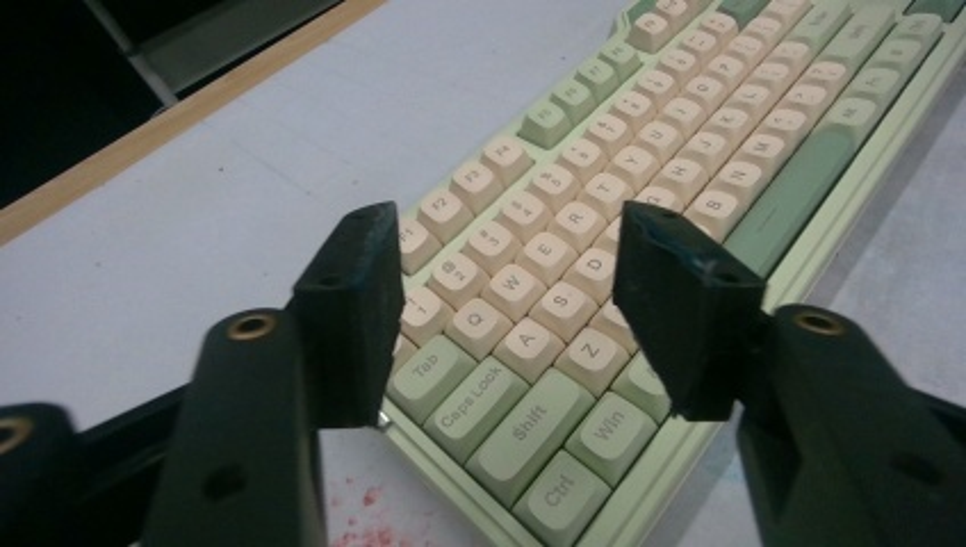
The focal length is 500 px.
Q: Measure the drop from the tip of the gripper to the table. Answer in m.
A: 0.090 m
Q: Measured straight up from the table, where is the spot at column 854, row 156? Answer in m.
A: 0.020 m
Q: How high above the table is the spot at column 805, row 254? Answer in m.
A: 0.021 m
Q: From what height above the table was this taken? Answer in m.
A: 0.171 m
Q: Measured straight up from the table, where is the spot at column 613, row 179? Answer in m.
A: 0.032 m
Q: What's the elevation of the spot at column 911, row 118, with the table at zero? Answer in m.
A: 0.020 m
